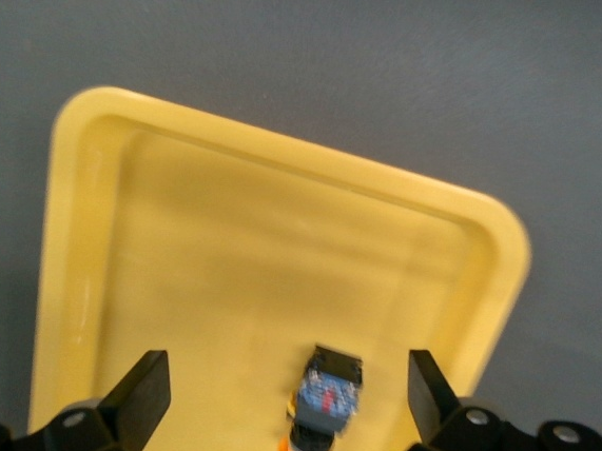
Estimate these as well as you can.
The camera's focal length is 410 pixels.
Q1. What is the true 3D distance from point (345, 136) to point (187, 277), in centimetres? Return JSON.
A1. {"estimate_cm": 13.8}

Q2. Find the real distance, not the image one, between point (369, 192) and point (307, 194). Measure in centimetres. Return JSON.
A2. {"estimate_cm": 3.7}

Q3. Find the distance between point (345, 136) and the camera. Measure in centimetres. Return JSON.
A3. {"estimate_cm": 23.6}

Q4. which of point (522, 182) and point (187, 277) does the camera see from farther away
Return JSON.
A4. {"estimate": "point (187, 277)"}

